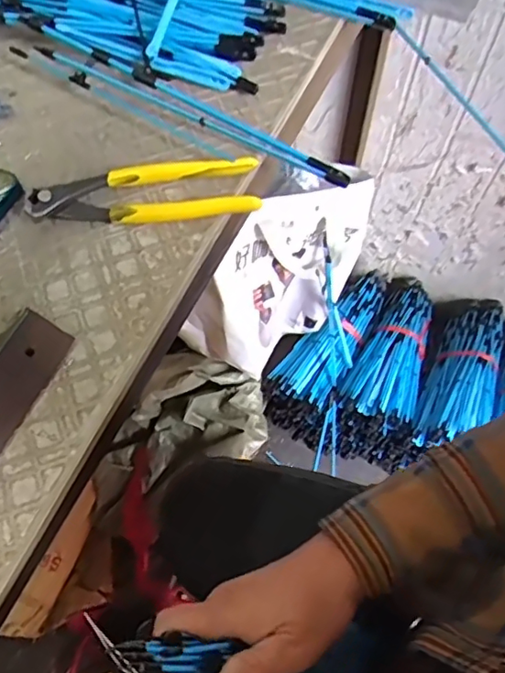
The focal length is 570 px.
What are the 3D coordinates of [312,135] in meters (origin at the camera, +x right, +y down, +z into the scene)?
(0.090, -0.307, 0.911)

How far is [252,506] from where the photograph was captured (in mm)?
520

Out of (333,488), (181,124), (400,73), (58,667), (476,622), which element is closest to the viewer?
(476,622)

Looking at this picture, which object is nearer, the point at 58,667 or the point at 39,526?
the point at 39,526

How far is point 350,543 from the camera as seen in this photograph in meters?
0.318

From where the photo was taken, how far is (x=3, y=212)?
0.420 meters

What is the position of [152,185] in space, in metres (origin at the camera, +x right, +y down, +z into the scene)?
(-0.074, -0.110, 0.428)

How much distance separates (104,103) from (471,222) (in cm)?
63.5

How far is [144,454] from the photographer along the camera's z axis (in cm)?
99.8

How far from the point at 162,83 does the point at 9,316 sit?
0.213m

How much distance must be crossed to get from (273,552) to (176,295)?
27.5cm

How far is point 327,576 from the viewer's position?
0.308 metres

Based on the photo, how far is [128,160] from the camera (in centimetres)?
43.9

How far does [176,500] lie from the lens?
1.793ft

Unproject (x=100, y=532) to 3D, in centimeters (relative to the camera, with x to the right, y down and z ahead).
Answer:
(-27.7, 35.7, 98.9)

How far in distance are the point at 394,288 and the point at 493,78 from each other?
459 mm

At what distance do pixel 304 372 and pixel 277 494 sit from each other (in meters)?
0.464

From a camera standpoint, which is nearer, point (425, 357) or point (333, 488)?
point (333, 488)

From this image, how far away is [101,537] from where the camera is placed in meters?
0.989

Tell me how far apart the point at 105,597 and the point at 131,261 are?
30.85 inches

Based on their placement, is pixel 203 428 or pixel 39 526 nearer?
pixel 39 526

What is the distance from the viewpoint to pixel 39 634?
933 mm

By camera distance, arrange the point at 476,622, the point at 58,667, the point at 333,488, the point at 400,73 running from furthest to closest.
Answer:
the point at 58,667 → the point at 400,73 → the point at 333,488 → the point at 476,622
